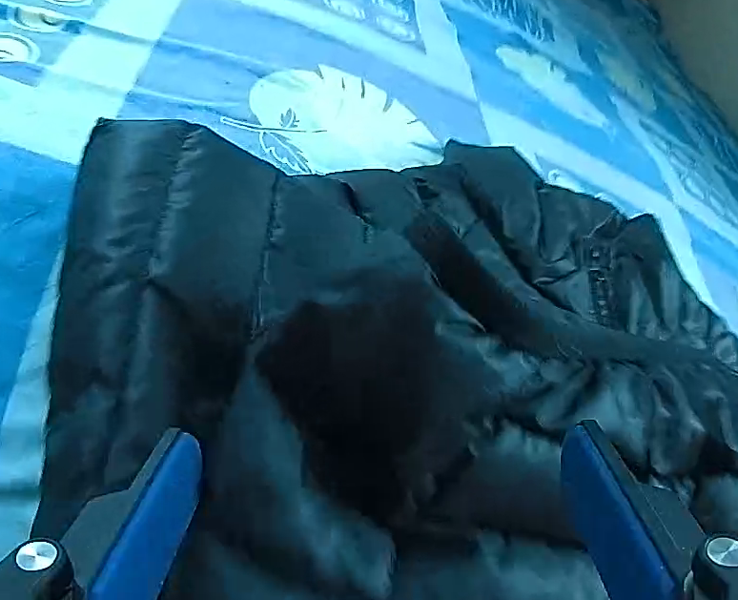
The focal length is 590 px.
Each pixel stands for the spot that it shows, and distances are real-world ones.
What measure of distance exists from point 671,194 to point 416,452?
1.710ft

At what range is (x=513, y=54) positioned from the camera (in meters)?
0.57

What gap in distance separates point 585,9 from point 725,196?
0.52 m

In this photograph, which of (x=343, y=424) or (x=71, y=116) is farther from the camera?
(x=71, y=116)

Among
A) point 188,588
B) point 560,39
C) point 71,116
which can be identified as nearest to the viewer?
point 188,588

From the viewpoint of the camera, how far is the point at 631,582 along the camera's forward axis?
0.07m

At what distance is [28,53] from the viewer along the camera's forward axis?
0.24 metres

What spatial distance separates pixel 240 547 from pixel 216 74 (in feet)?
0.84

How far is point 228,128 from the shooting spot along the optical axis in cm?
28.1

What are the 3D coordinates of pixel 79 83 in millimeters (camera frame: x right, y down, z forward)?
(-144, -106, 249)

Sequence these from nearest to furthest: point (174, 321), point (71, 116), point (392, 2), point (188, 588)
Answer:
point (188, 588)
point (174, 321)
point (71, 116)
point (392, 2)

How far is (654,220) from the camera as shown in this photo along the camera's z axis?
1.361 ft

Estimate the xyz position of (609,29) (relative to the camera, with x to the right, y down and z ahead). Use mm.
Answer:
(465, -525, 980)

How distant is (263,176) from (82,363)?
0.10 m

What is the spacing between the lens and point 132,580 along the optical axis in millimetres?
76

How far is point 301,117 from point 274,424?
0.694 feet

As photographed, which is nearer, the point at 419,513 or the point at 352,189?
the point at 419,513

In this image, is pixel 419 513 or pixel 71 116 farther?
pixel 71 116

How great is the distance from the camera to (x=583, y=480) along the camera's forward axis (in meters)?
0.10

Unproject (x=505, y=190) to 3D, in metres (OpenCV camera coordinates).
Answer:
(0.079, -0.063, 0.327)

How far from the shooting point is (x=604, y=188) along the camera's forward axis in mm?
476

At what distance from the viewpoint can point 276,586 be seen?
0.14 m

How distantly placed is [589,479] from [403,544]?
3.56 inches
